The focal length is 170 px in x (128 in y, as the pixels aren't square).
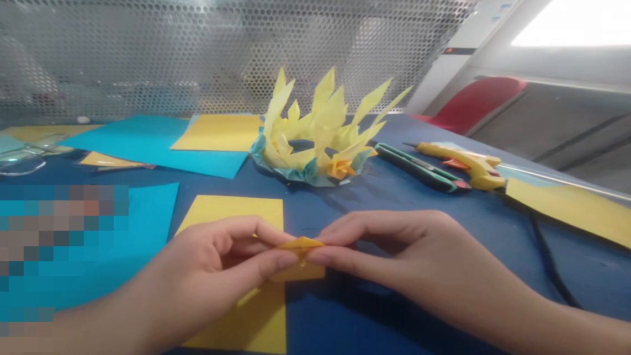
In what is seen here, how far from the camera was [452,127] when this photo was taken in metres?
2.033

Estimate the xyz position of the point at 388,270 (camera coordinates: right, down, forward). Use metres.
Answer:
(0.039, 0.070, 0.117)

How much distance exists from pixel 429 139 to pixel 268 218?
0.417 m

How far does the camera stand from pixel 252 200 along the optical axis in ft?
0.651

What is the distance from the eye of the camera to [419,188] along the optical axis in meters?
0.283

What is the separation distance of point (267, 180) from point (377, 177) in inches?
6.33

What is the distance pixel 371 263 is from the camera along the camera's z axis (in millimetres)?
120

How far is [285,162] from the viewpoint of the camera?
0.224 m

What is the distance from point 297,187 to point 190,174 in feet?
0.505

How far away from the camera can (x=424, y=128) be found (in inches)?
20.48

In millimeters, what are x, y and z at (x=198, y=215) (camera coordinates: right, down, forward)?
(-124, 56, 161)

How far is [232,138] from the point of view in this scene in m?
0.300

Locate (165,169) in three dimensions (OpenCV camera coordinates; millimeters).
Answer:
(-216, -14, 204)

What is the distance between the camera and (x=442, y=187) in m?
0.285

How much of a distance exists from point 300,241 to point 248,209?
3.81 inches

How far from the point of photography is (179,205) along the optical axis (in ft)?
0.536
